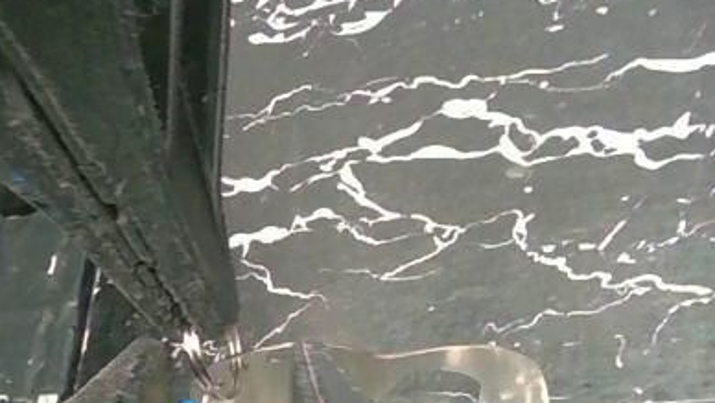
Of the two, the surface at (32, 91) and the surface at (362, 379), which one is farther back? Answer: the surface at (362, 379)
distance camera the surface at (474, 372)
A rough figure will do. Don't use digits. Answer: thirty-two centimetres
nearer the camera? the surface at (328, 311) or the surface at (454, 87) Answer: the surface at (328, 311)
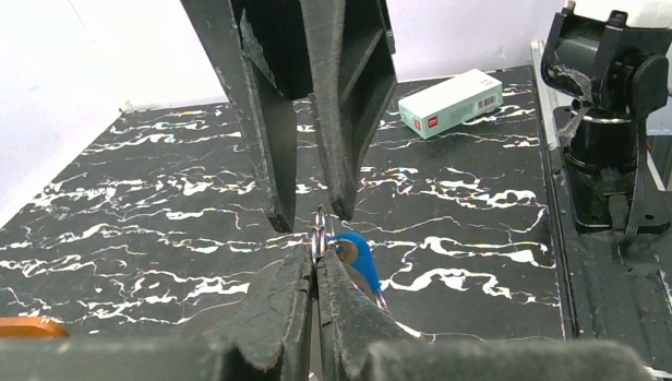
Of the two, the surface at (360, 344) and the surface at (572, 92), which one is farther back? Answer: the surface at (572, 92)
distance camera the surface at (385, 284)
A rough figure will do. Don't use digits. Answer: forty-one centimetres
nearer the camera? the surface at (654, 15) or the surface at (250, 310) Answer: the surface at (250, 310)
